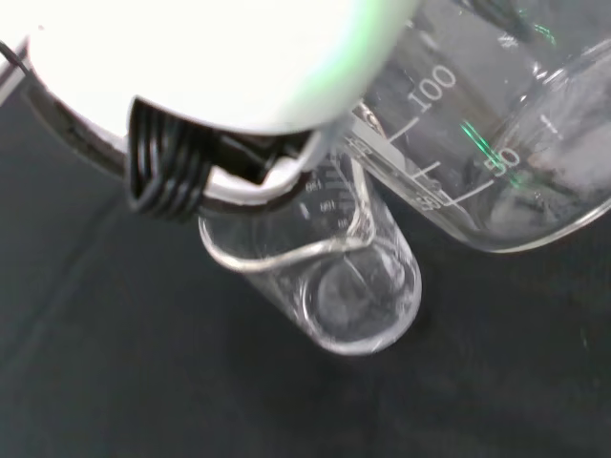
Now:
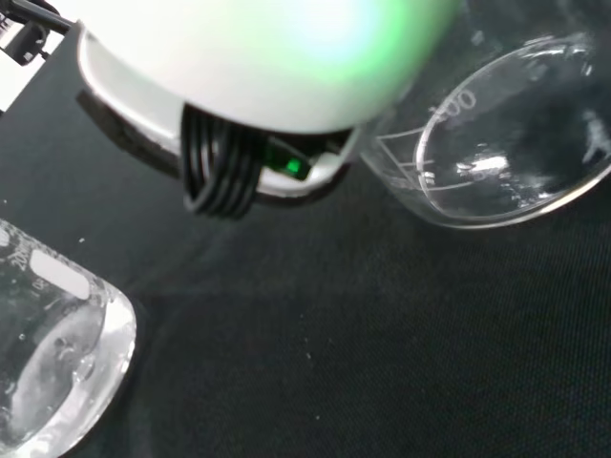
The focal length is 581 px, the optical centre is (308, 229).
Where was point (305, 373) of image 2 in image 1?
[582, 354]
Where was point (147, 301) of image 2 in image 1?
[419, 259]
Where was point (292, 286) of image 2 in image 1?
[563, 293]
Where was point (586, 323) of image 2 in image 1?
out of view
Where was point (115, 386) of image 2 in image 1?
[413, 318]
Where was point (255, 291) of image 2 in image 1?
[528, 285]
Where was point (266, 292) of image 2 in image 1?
[539, 289]
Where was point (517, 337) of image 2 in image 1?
out of view
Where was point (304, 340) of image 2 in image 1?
[578, 333]
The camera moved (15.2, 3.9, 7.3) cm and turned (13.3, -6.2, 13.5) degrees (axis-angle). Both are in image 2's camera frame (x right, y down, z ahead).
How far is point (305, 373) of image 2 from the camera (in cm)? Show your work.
In image 1: (582, 354)
Lens distortion: small
Corrected for the turn = (582, 354) rotated by (-13.3, 6.2, -13.5) degrees = (729, 430)
Shift in x = 729 - 305 = 424 px
Pixels from centre = 729 - 308 = 421 px
Depth = (focal length × move right - pixels from centre × move ahead) / shift = (581 × 15.2 - 421 × 7.3) / 424 = (8831.2 - 3073.3) / 424 = 5757.9 / 424 = 13.6 cm
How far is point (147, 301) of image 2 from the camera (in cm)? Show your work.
In image 1: (419, 259)
Lens distortion: small
Corrected for the turn = (419, 259) rotated by (-13.3, 6.2, -13.5) degrees = (511, 363)
Shift in x = 511 - 147 = 364 px
Pixels from centre = 511 - 308 = 203 px
Depth = (focal length × move right - pixels from centre × move ahead) / shift = (581 × 15.2 - 203 × 7.3) / 364 = (8831.2 - 1481.9) / 364 = 7349.3 / 364 = 20.2 cm
